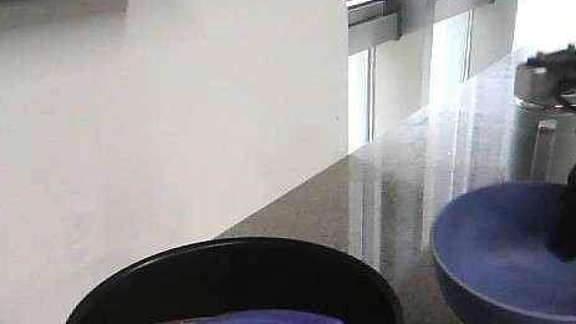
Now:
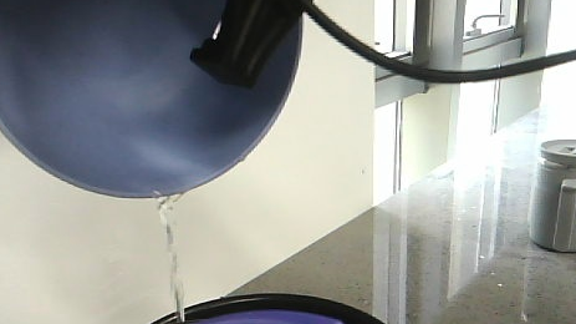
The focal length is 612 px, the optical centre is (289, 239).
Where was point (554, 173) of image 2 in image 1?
[530, 115]
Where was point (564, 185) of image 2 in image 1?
[540, 125]
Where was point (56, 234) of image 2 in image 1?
[16, 183]
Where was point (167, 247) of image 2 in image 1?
[136, 197]
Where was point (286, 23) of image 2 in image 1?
moved
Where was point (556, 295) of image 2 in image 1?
hidden
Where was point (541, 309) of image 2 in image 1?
hidden
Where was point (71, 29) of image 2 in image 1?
out of view
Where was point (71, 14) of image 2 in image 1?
out of view
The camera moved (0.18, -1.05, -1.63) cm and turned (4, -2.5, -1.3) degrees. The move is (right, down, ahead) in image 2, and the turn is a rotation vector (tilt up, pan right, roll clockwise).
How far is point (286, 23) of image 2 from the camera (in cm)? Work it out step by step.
In image 1: it moved, so can't triangulate
Depth by eye ≈ 25.0 cm
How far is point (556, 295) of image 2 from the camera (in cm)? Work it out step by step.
In image 1: hidden, so can't triangulate
Depth by eye ≈ 67.0 cm
